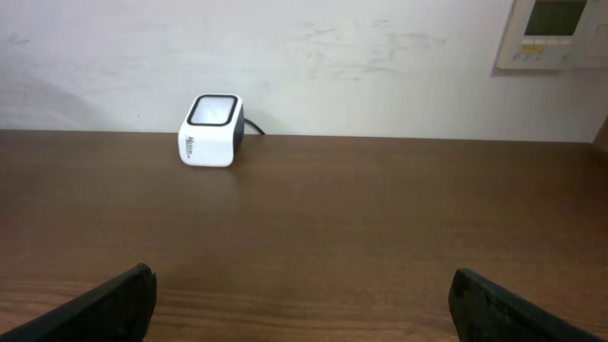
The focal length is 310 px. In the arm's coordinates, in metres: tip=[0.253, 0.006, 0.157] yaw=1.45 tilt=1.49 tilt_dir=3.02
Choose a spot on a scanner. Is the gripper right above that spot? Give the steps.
Scanner: at (211, 130)
Spot straight below the gripper: below the image
Gap right in the image ≈ -0.144 m
Gap up in the image ≈ 0.389 m
Image right, in the arm's axes = (cos(yaw), sin(yaw)) = (cos(1.45), sin(1.45)) = (0.121, 0.993)
Image up, in the arm's axes = (-sin(yaw), cos(yaw)) = (-0.993, 0.121)
Move = gap right × image right + gap up × image up = -0.144 × (0.121, 0.993) + 0.389 × (-0.993, 0.121) = (-0.404, -0.096) m
Target = tip + move = (0.253, 0.006) + (-0.404, -0.096) = (-0.151, -0.090) m
Length of the move = √((-0.404)² + (-0.096)²) = 0.415 m
Lined up (within 0.02 m)? 0.415 ≥ 0.02, so no
